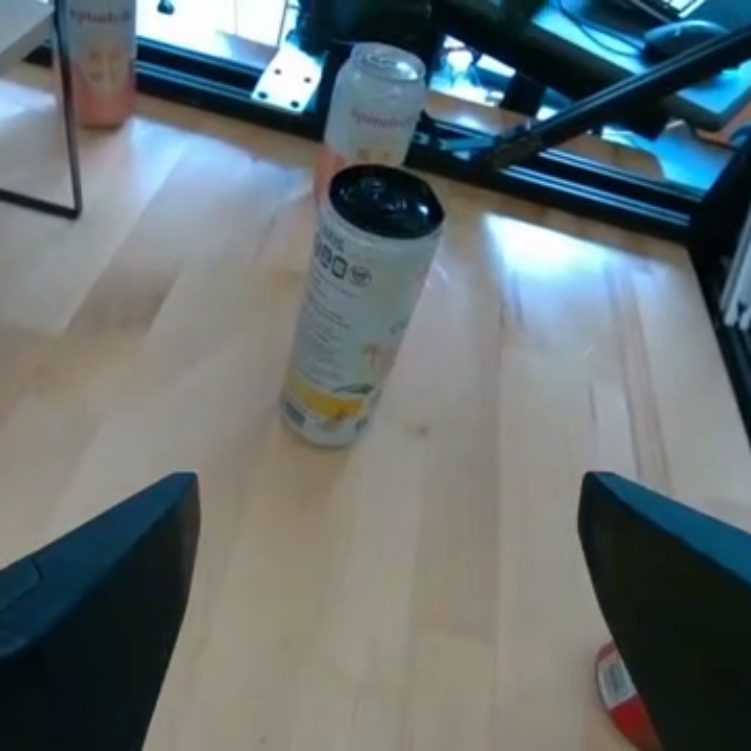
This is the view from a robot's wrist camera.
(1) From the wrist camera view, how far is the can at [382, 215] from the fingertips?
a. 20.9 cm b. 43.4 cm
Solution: a.
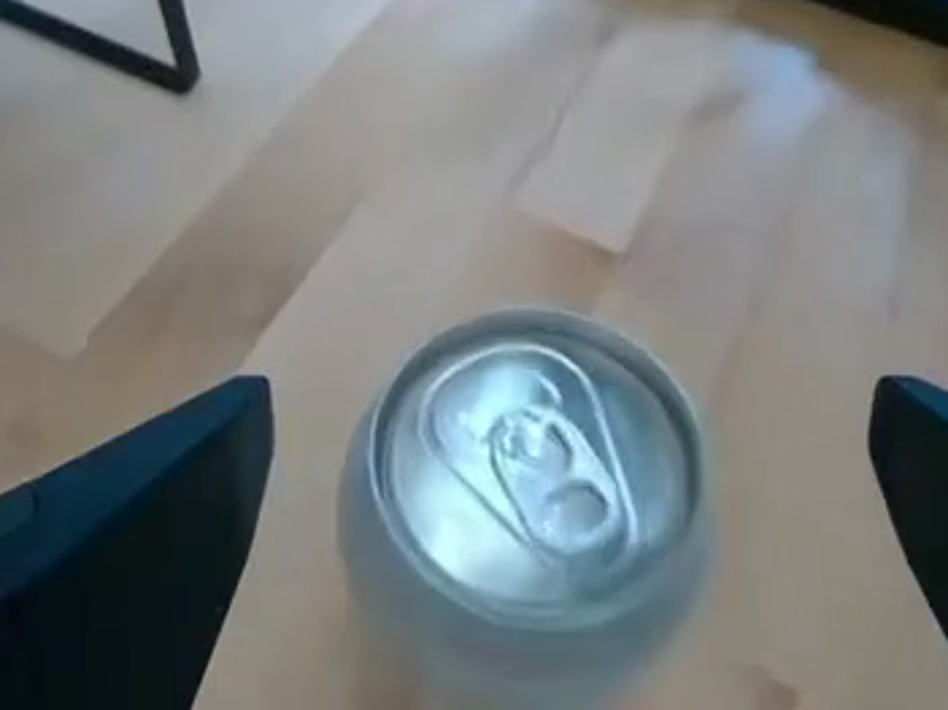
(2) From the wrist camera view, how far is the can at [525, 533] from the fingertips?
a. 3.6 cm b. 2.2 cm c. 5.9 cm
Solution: a.
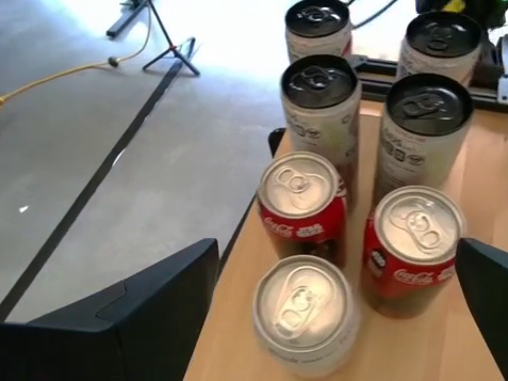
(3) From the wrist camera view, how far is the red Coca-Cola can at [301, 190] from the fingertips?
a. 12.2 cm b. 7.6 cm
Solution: a.
